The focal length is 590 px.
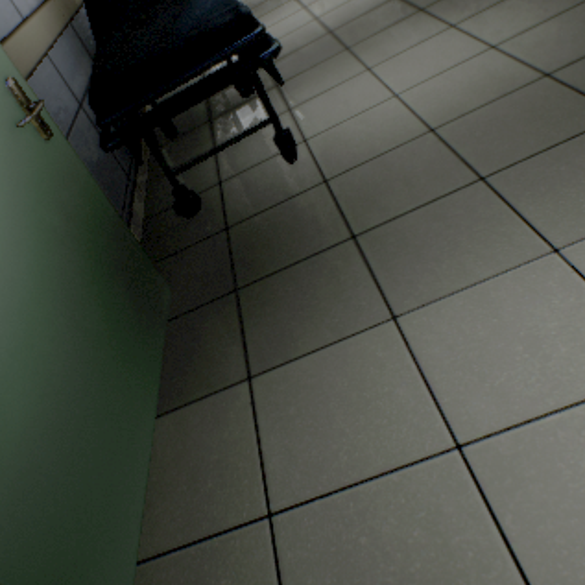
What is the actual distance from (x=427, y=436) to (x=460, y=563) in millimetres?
318

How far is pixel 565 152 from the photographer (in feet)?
7.10

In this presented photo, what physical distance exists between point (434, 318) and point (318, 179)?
1.12 m

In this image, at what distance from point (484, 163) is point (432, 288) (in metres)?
0.67

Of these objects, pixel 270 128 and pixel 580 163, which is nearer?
pixel 580 163

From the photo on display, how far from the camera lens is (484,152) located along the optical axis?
2359 mm

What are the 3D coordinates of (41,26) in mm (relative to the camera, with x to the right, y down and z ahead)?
(-1281, -1356, 2811)

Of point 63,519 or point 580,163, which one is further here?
point 580,163

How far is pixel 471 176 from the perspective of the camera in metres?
2.28

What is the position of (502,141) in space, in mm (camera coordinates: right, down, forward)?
(791, -586, 2364)

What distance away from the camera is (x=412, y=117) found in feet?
9.18

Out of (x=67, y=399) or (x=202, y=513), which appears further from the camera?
(x=202, y=513)

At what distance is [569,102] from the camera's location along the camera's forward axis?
2376 millimetres

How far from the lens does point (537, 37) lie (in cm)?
286

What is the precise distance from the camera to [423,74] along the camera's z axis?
3.08 m

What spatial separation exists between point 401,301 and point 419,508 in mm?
696

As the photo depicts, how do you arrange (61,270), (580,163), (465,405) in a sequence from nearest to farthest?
(465,405) < (61,270) < (580,163)

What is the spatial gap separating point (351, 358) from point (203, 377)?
0.53m

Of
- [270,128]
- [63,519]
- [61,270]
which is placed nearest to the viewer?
[63,519]

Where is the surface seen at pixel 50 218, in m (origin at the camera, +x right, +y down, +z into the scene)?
(-0.75, -0.23, 1.73)

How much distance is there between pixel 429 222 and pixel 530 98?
2.58 ft

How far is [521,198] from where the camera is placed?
6.81ft

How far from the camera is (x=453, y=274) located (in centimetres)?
194
